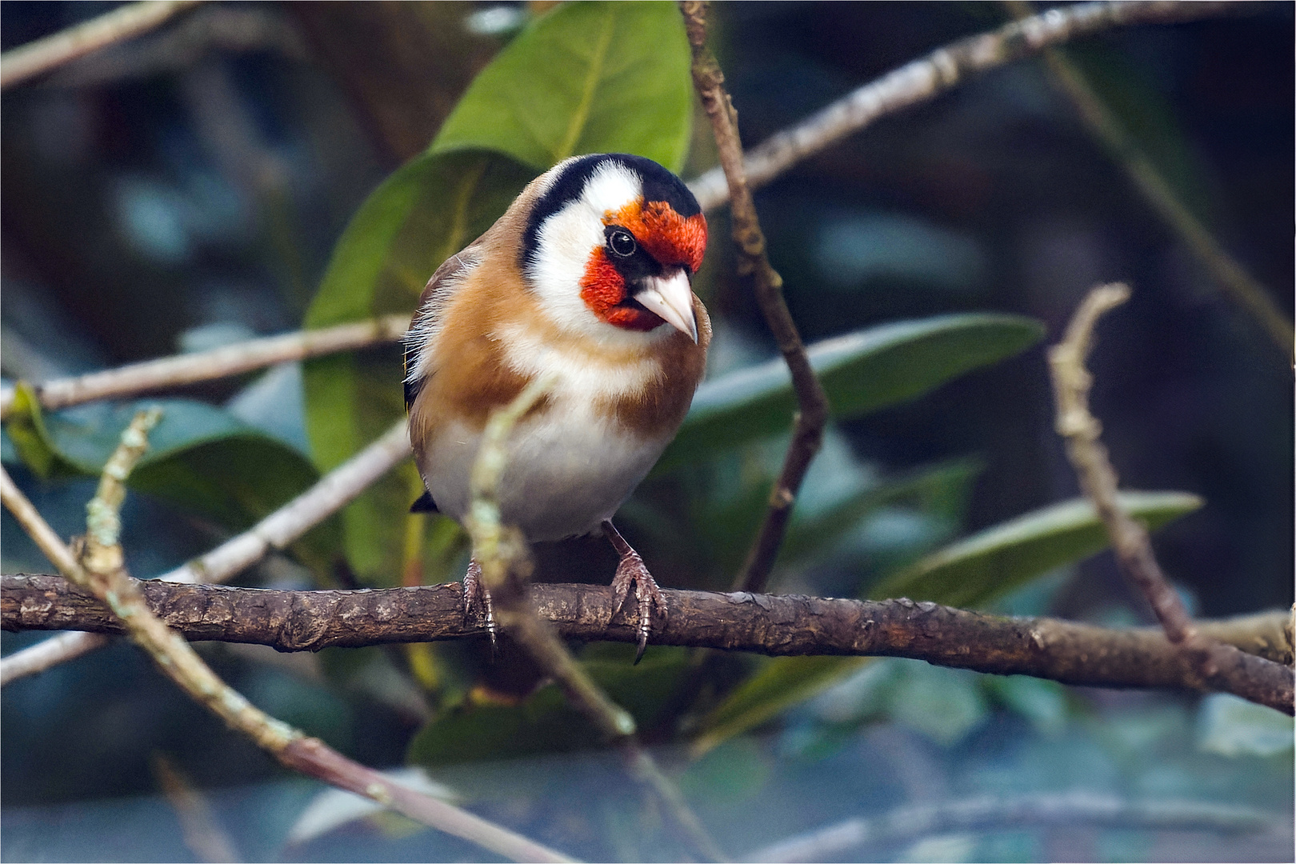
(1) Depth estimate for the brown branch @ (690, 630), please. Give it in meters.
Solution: about 0.246 m
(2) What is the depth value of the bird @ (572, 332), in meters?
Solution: about 0.266 m
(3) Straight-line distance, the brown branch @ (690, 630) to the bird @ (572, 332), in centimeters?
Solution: about 5.7 cm
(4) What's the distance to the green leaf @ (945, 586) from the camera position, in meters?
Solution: about 0.304 m
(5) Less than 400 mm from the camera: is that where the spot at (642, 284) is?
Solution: yes
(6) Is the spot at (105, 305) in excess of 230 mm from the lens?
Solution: yes
